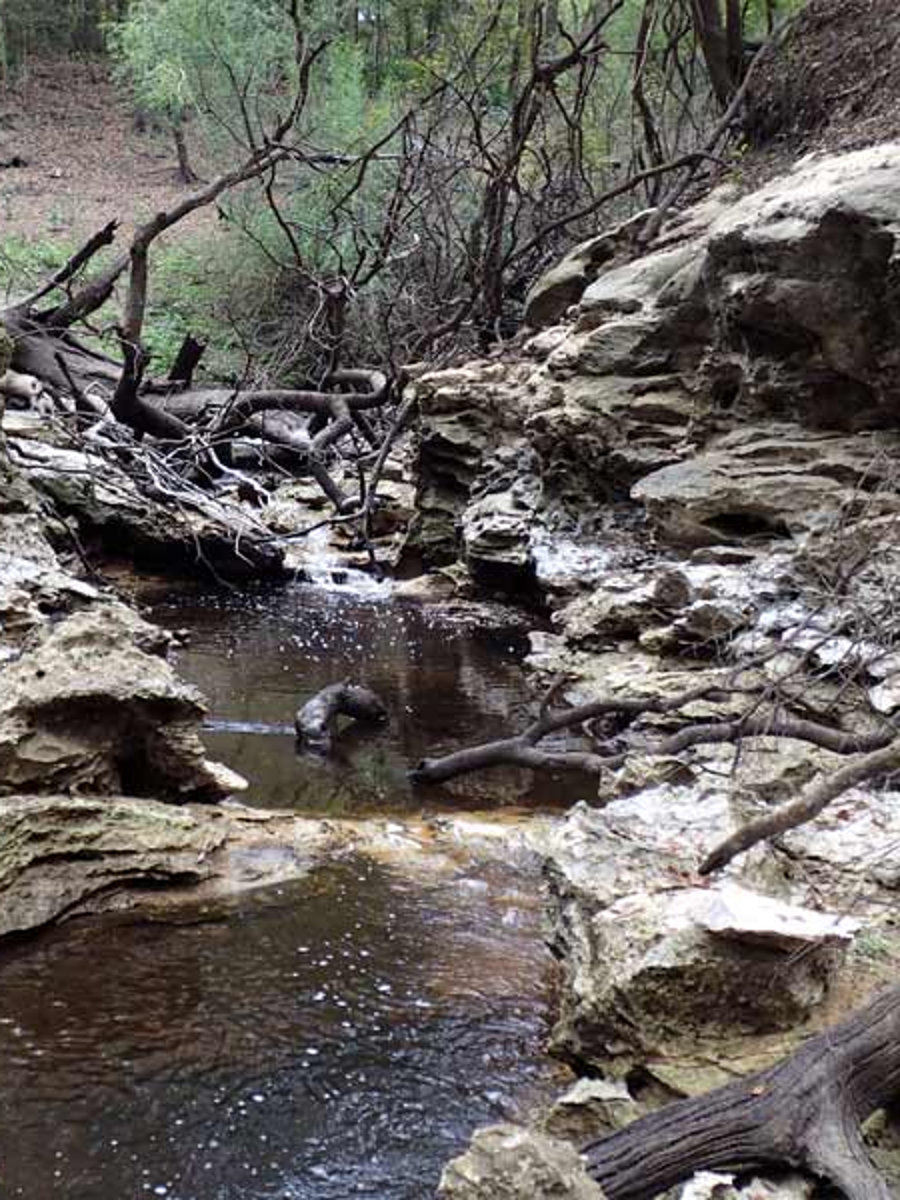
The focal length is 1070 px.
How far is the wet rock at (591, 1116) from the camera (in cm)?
295.3
